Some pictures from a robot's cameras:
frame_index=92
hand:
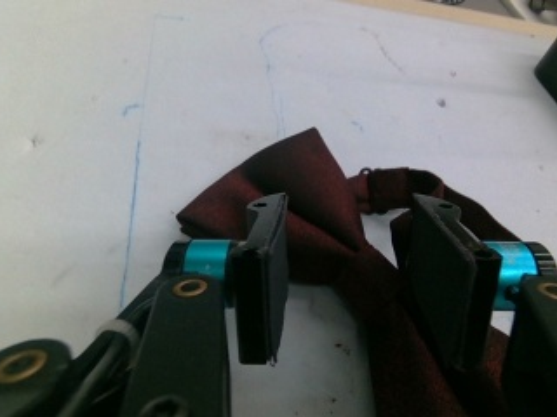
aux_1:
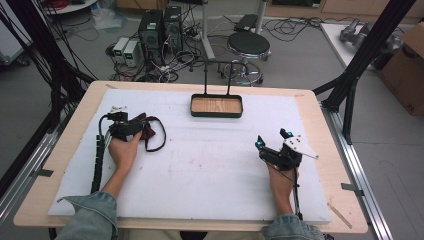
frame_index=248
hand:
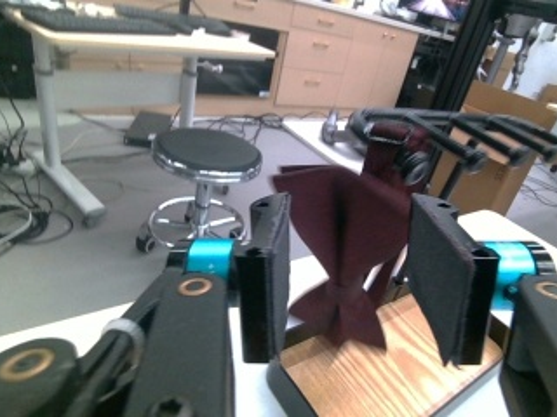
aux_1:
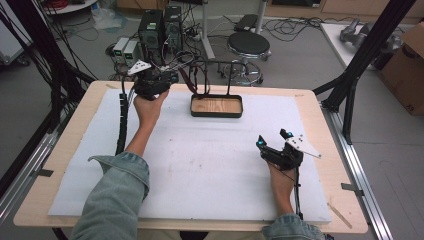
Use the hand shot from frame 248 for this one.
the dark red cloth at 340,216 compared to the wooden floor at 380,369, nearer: dark red cloth
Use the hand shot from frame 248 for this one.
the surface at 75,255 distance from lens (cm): 126.0
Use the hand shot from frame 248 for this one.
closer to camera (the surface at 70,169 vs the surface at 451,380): surface at 451,380
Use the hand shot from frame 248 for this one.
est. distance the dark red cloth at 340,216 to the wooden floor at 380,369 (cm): 17.5
